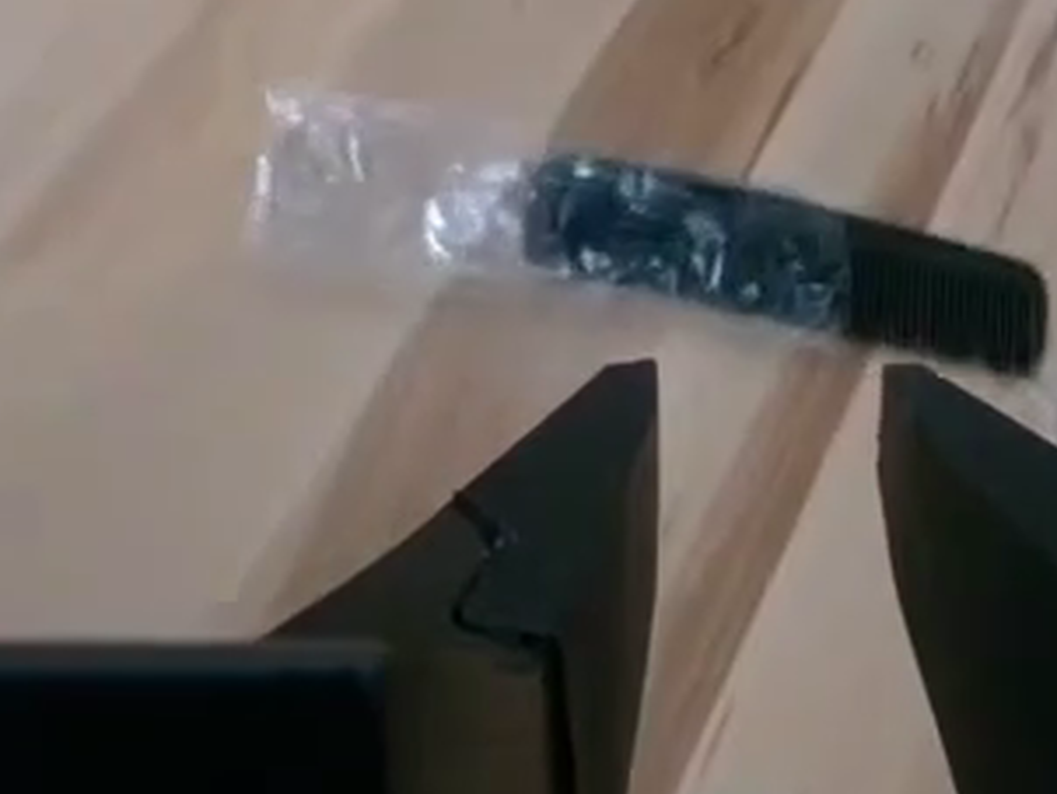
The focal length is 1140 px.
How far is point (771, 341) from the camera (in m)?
0.250
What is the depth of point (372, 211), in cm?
23.0
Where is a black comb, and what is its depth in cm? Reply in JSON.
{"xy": [677, 236], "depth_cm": 25.1}
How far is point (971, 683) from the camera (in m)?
0.082
